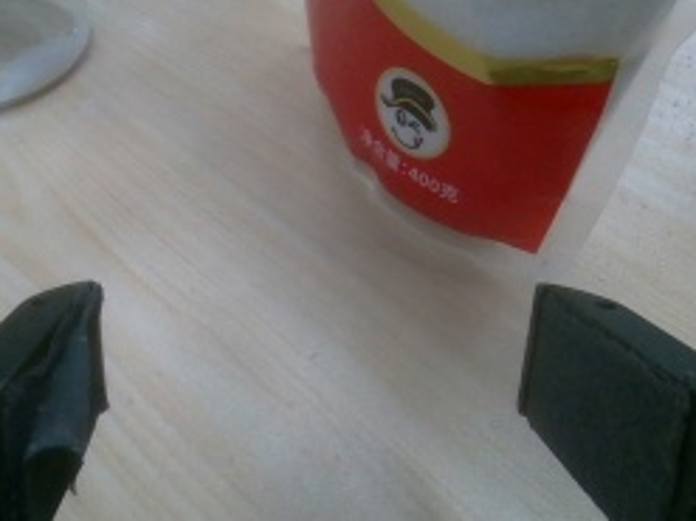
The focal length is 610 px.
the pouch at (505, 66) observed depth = 12.1cm
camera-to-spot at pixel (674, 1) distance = 11.1cm
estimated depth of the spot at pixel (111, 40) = 21.4cm
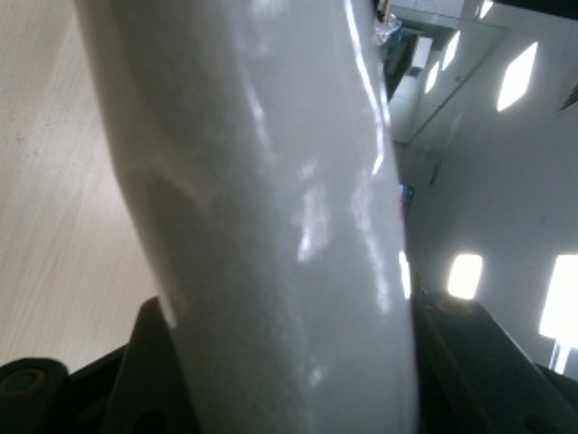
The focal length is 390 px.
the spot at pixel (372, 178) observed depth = 6.4cm
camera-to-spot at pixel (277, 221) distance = 5.8cm
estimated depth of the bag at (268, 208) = 5.7cm
